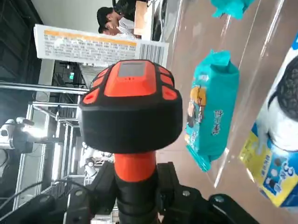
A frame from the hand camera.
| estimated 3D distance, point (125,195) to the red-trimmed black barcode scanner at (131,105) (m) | 0.065 |
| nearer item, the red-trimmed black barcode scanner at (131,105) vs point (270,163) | red-trimmed black barcode scanner at (131,105) |
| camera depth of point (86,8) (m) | 4.566 |
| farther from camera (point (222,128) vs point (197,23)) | point (197,23) |
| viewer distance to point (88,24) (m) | 4.899 |
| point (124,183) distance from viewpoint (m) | 0.112 |
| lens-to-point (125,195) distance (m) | 0.115 |
